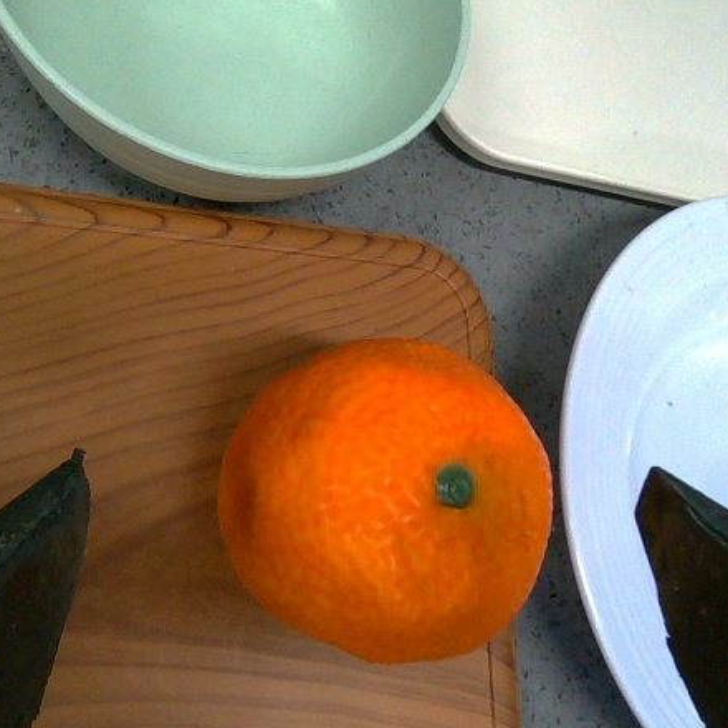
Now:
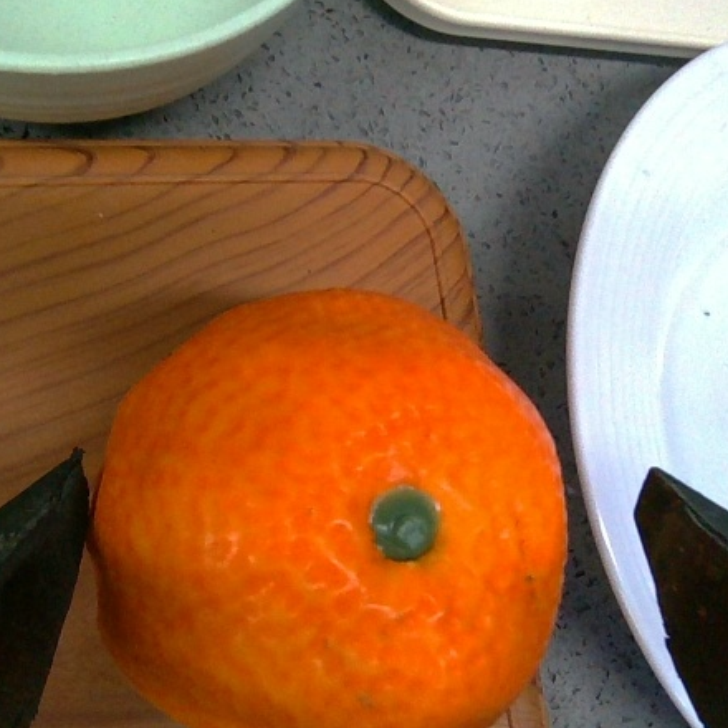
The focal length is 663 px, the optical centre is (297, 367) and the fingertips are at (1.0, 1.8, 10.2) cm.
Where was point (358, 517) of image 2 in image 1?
[429, 475]
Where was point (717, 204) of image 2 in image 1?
[682, 319]
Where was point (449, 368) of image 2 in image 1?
[491, 396]
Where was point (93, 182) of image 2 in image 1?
[230, 244]
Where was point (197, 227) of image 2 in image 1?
[300, 286]
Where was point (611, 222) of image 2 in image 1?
[601, 323]
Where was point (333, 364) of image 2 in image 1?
[423, 381]
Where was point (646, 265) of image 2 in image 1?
[625, 359]
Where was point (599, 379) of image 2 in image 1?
[583, 442]
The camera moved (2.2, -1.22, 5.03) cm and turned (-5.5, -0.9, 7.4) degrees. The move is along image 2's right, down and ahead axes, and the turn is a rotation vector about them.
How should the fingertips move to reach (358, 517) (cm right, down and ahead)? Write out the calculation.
Match in image 1: (429, 475)
Lens distortion: small
Corrected for the turn = (429, 475) rotated by (5.5, 0.9, -7.4) degrees = (447, 393)
Disparity in y = 393 - 517 = -124 px
Pixels from centre = 393 - 367 = 26 px
Depth = (focal length * move down - pixels from centre * move ahead) / disparity = (663 * (-1.22) - 26 * 5.03) / (-124) = (-808.86 - 130.78) / (-124) = -939.64 / (-124) = 7.6 cm
Right of the camera = (x - centre x) * depth / focal length = (358 - 297) * 7.6 / 663 = 0.7 cm
Down from the camera = (y - centre y) * depth / focal length = (517 - 367) * 7.6 / 663 = 1.7 cm
From the fingertips = (right, down, depth) - fingertips = (0.7, 1.7, 7.6) - (1.0, 1.8, 10.2) = (-0.3, -0.1, -2.6) cm
Would closing now pinch that exact spot? maybe
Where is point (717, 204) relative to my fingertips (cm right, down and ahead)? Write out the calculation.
Match in image 1: (682, 319)
Lens distortion: small
Corrected for the turn = (682, 319) rotated by (5.5, 0.9, -7.4) degrees = (688, 202)
Disparity in x = 688 - 717 = -29 px
Pixels from centre = 688 - 297 = 391 px
Depth = (focal length * move right - pixels from centre * move ahead) / disparity = (663 * 2.2 - 391 * 5.03) / (-29) = (1458.6 - 1966.73) / (-29) = -508.13 / (-29) = 17.5 cm
Right of the camera: about 11.2 cm
Down from the camera: about -4.4 cm
From the fingertips = (right, down, depth) - fingertips = (11.2, -4.4, 17.5) - (1.0, 1.8, 10.2) = (10.2, -6.2, 7.3) cm
Would closing now pinch that exact spot? no
